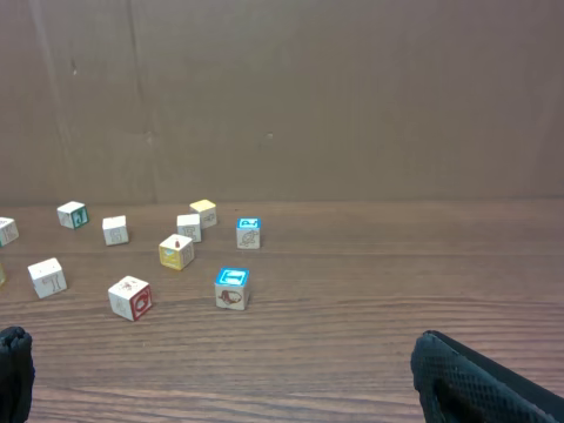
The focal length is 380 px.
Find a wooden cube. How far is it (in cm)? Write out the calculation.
Location: (129, 293)
Edge pixels: (114, 310), (147, 284)
Size in the image = sqrt((147 - 114)**2 + (310 - 284)**2) = 42 px
Physical size ~ 4.4 cm
Distance = focal length * physical size / size in the image = 380 * 4.4 / 42 = 39.8 cm
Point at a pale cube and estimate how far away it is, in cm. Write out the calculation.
Location: (45, 272)
Edge pixels: (42, 261), (52, 292)
Size in the image = sqrt((52 - 42)**2 + (292 - 261)**2) = 33 px
Physical size ~ 3.7 cm
Distance = focal length * physical size / size in the image = 380 * 3.7 / 33 = 42.6 cm
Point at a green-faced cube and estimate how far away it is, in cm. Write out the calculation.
Location: (72, 212)
Edge pixels: (60, 221), (85, 209)
Size in the image = sqrt((85 - 60)**2 + (221 - 209)**2) = 28 px
Physical size ~ 4.2 cm
Distance = focal length * physical size / size in the image = 380 * 4.2 / 28 = 57.0 cm
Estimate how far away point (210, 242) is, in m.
0.52
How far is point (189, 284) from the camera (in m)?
0.44
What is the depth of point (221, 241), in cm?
52.5
